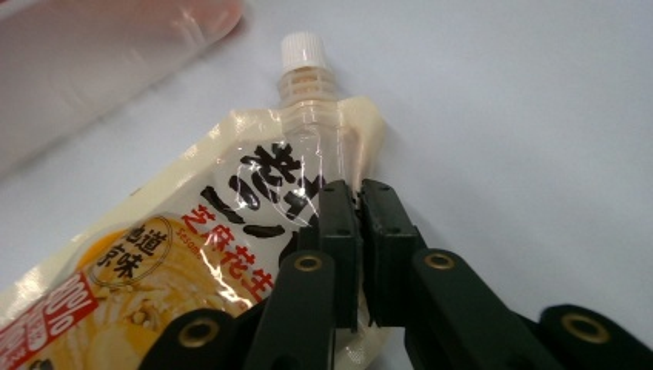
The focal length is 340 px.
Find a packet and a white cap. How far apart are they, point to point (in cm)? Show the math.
Packet: at (177, 255), depth ~ 9.6 cm
White cap: at (302, 48), depth ~ 11.9 cm
Difference across the image ~ 7.7 cm
Depth difference = 11.9 - 9.6 = 2.3 cm
Straight-line distance = sqrt(difference across the image**2 + depth difference**2) = sqrt(7.7**2 + 2.3**2) = 8.0 cm
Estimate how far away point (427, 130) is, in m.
0.129
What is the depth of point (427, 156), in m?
0.125
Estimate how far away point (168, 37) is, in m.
0.127
